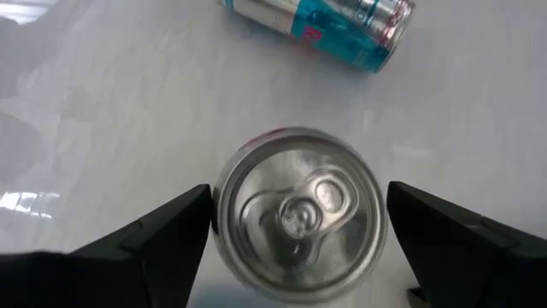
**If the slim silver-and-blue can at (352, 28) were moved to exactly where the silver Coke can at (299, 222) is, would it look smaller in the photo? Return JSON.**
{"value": "no"}

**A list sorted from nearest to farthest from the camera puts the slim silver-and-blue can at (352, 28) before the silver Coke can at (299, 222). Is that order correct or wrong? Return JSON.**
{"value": "wrong"}

